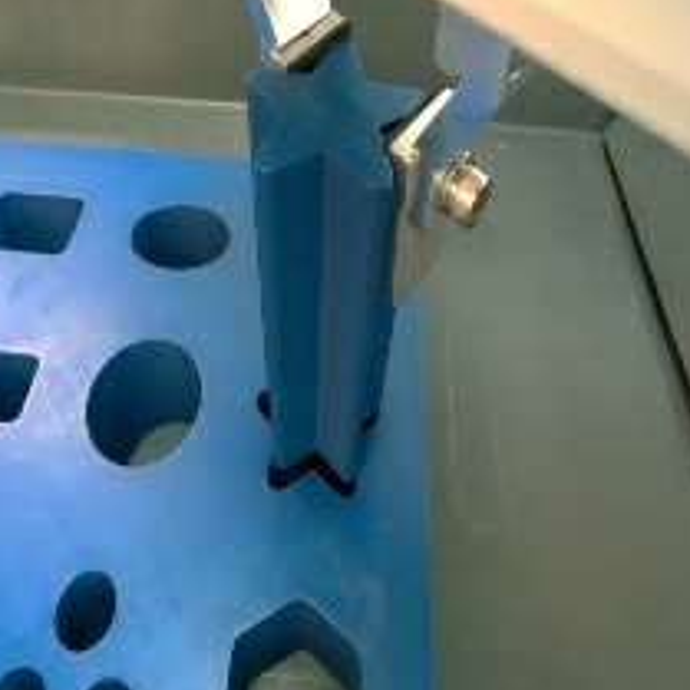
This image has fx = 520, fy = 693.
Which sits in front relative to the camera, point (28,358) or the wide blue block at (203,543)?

wide blue block at (203,543)

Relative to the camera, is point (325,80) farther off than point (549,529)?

no

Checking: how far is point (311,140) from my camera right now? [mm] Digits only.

112

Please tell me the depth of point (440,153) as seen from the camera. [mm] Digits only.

107

